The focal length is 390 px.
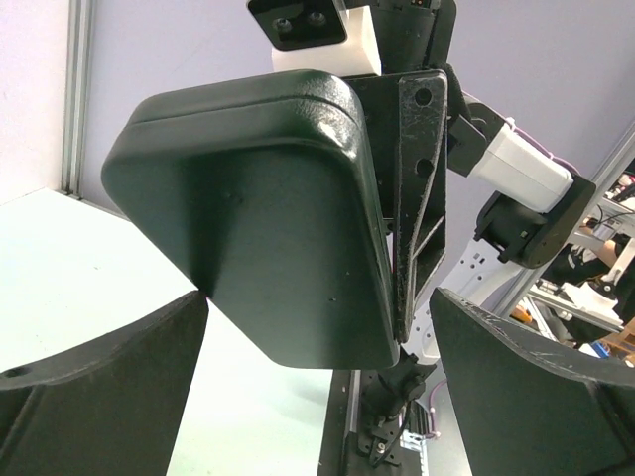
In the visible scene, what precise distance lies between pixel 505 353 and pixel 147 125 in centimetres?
10.0

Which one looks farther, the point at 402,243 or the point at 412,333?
the point at 412,333

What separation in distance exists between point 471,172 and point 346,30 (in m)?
0.220

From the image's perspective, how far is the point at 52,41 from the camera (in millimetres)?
706

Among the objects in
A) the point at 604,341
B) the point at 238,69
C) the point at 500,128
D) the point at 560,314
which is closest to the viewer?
the point at 500,128

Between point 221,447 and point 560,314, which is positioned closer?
point 221,447

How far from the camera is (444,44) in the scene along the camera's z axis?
27.4 cm

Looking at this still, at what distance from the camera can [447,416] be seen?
688mm

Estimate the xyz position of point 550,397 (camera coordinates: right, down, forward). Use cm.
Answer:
(4.2, 2.9, 7.1)

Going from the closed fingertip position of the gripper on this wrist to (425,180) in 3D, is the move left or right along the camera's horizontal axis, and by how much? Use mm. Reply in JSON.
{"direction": "right", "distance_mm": 52}

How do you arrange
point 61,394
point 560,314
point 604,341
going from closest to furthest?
point 61,394 → point 560,314 → point 604,341

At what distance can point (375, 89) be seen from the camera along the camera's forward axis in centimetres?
20.2

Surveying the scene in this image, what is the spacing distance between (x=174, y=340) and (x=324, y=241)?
54 millimetres

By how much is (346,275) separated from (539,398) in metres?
0.062

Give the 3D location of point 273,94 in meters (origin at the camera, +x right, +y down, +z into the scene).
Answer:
(-0.011, -0.033, 0.088)

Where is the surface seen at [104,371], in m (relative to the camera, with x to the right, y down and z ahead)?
(-0.044, 0.027, 0.079)

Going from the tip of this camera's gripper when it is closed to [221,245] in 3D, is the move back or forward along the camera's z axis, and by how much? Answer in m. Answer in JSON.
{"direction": "back", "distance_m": 0.035}

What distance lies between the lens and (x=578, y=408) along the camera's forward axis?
0.063m

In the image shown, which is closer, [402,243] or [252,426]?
[402,243]

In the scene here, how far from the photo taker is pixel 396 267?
0.582 ft

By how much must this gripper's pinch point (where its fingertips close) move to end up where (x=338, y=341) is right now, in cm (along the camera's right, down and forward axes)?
(1.0, 2.7, 2.3)

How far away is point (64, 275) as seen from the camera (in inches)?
25.64

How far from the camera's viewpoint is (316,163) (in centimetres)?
8.4

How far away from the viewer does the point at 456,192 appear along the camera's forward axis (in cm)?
77.4

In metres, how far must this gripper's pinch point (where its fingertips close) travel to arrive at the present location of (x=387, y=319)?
0.031

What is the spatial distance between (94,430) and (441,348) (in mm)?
105

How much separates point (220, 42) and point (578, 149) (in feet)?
2.301
